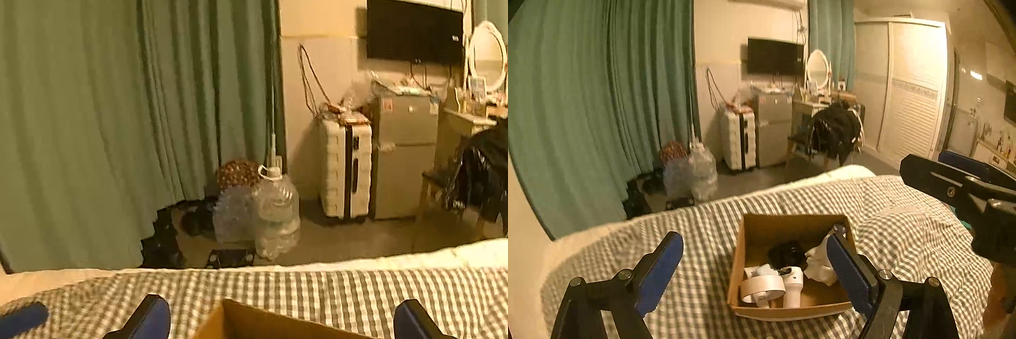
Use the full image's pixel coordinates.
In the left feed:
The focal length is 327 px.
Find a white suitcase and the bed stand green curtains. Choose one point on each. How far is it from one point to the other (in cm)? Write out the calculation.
White suitcase: pixel (344, 169), depth ~ 180.7 cm
Bed stand green curtains: pixel (99, 69), depth ~ 130.6 cm
Gap in the image plane ~ 132.7 cm
Depth gap = 180.7 - 130.6 = 50.1 cm
Total distance = sqrt(gap in the image plane**2 + depth gap**2) = sqrt(132.7**2 + 50.1**2) = 141.8 cm
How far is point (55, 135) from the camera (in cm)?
99.6
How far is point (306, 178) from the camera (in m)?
2.25
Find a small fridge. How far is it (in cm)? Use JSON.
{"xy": [404, 153], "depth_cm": 180.1}
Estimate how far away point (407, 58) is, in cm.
186.4
